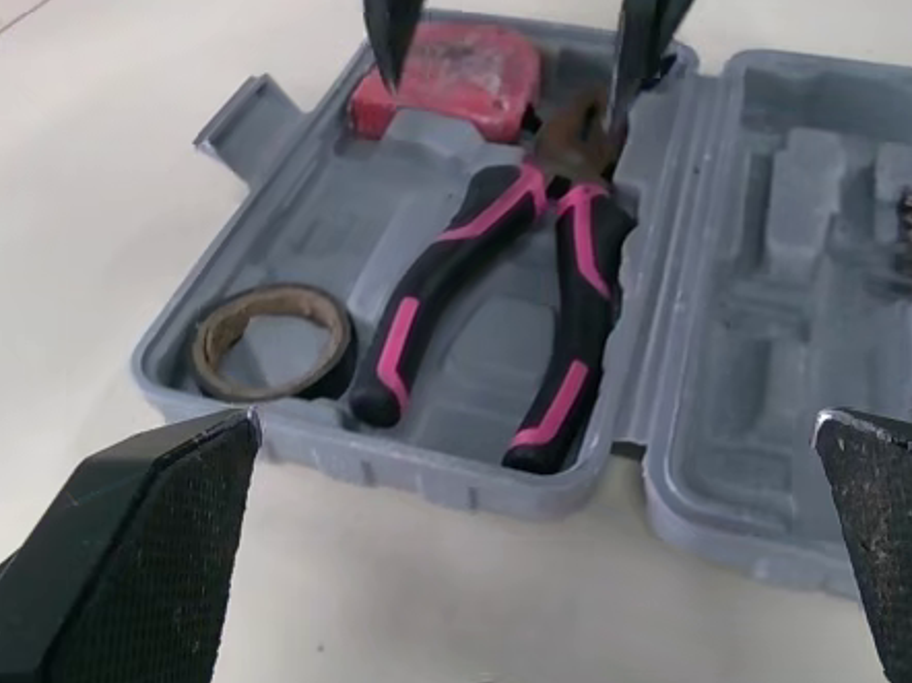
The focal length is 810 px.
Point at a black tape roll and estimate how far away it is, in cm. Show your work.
Location: (221, 324)
Edges: (187, 348), (354, 337)
Span in the image = √((354 - 187)² + (348 - 337)²) = 167 px
True span ≈ 4.4 cm
Depth = focal length · true span / span in the image = 810 · 4.4 / 167 = 21.3 cm
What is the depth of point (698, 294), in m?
0.213
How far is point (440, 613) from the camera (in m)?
0.174
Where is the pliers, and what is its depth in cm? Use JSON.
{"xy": [566, 170], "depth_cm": 25.5}
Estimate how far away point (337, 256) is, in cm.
24.3
